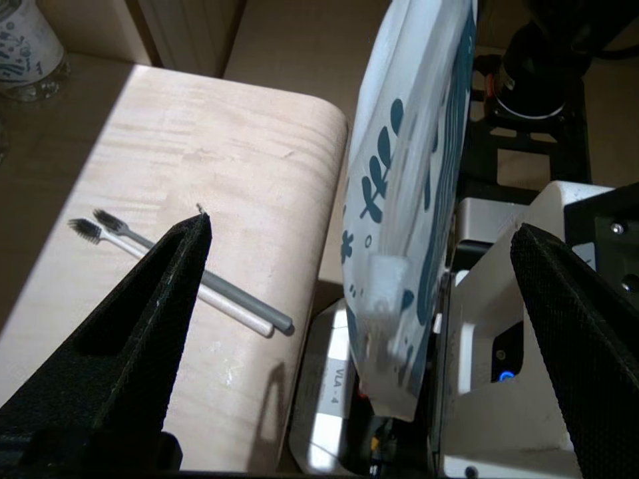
<question>Which is farther out, the surface at (x=94, y=28) or the surface at (x=315, y=80)?</question>
<answer>It's the surface at (x=315, y=80).</answer>
<question>In this picture, how far from the camera is the surface at (x=19, y=61)?</question>
<answer>Roughly 356 mm.</answer>
<question>I want to know how far the surface at (x=184, y=404) is from the camera.</question>
<answer>I'd estimate 295 mm.</answer>
